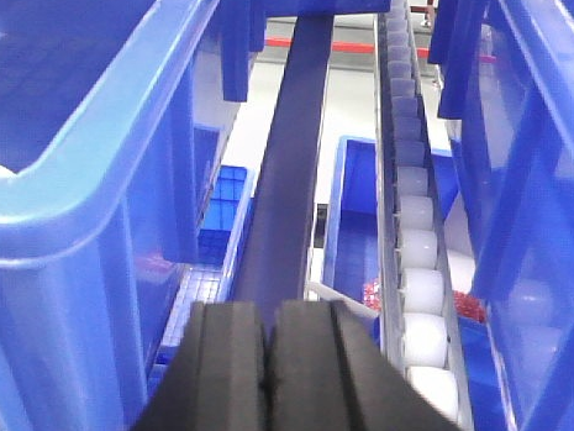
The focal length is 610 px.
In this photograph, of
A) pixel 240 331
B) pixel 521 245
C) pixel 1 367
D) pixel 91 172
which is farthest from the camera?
pixel 521 245

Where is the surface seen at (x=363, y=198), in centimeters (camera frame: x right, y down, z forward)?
(15.1, -3.4, 121.2)

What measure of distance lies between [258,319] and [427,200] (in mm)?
345

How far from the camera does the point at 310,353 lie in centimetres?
9.9

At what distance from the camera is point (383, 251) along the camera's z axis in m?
0.414

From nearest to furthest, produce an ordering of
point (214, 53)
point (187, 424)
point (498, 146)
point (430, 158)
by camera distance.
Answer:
point (187, 424) → point (498, 146) → point (214, 53) → point (430, 158)

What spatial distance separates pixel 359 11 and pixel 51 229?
0.530 m

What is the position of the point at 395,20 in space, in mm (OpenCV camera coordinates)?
(120, -216, 671)

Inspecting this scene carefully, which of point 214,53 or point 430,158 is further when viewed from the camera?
point 430,158

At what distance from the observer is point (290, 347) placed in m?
0.100

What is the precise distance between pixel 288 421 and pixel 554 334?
0.622 ft

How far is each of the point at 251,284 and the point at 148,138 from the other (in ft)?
0.517

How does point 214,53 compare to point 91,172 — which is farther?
point 214,53

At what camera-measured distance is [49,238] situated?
0.473ft

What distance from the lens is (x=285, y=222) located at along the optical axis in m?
0.372

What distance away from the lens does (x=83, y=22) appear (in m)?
0.592

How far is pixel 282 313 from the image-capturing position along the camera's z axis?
0.110 meters

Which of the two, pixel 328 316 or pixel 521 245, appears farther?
pixel 521 245

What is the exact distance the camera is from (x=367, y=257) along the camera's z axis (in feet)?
3.693

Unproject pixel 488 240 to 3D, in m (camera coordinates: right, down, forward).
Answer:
(0.101, 0.012, 0.314)

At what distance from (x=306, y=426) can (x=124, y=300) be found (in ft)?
0.482

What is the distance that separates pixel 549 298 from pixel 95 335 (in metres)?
0.173

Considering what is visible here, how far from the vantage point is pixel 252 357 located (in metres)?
0.096
